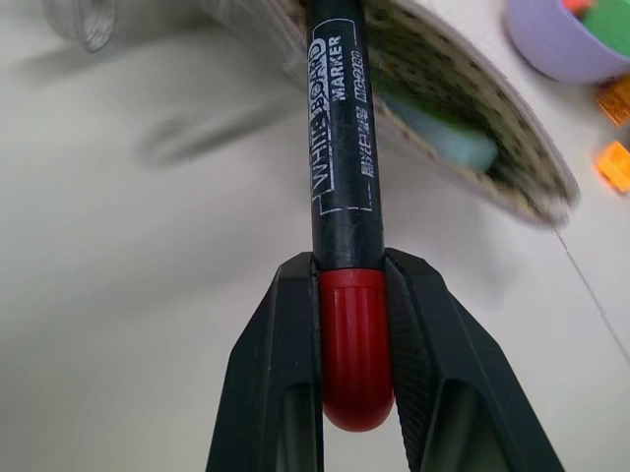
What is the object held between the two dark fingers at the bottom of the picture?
It is a whiteboard marker with a black body and a red end.

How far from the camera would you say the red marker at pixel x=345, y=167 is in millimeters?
I'd estimate 96 mm.

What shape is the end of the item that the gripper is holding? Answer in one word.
Rounded

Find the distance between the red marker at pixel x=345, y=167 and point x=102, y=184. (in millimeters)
It comes to 119 mm.

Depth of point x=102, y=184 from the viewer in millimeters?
The camera is 165 mm from point x=102, y=184.

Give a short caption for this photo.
Gripper holding a marker above a white table

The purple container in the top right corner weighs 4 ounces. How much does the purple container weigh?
4 ounces

